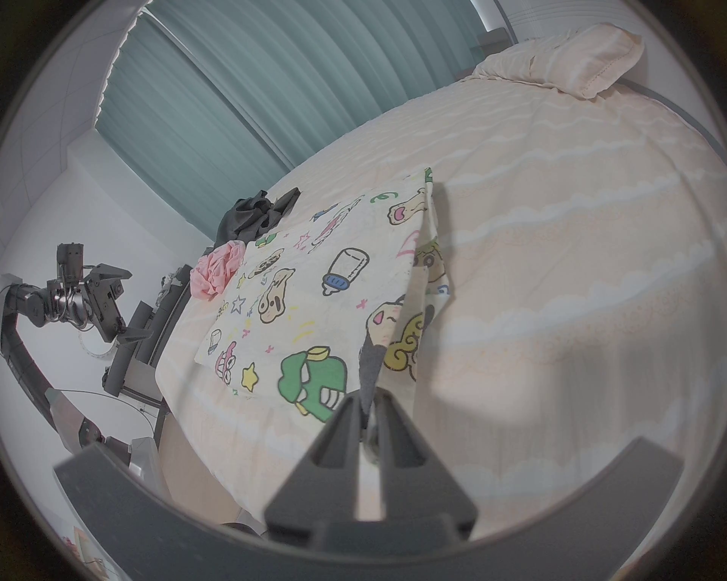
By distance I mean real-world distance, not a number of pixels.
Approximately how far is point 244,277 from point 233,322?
0.213 feet

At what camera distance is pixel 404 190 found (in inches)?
5.43

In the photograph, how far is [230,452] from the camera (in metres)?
0.134

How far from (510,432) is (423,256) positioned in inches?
4.10

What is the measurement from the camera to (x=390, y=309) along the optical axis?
0.289ft

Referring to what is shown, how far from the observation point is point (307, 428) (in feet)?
0.374

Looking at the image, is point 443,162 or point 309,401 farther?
point 443,162

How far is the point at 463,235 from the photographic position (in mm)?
135

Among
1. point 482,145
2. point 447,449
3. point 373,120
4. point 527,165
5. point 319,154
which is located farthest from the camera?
point 319,154

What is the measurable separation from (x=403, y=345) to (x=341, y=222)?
10.7 centimetres

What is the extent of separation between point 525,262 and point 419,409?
106 millimetres

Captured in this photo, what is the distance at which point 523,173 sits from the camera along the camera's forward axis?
13.1cm

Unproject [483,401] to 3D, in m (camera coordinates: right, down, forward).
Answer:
(0.057, 0.052, 0.076)

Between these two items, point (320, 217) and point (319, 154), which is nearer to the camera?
point (320, 217)

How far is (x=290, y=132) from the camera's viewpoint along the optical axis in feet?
3.836

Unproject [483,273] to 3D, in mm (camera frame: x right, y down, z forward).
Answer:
(76, -11, 112)

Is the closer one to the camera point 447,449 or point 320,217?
point 447,449

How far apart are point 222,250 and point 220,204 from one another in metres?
1.832

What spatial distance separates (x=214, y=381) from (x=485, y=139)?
1.607ft

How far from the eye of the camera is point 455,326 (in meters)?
0.103

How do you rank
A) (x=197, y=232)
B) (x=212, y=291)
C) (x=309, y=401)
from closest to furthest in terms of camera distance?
(x=309, y=401), (x=212, y=291), (x=197, y=232)

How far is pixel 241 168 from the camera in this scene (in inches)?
54.96

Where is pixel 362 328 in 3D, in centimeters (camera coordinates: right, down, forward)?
(0.0, 1.9, 9.6)
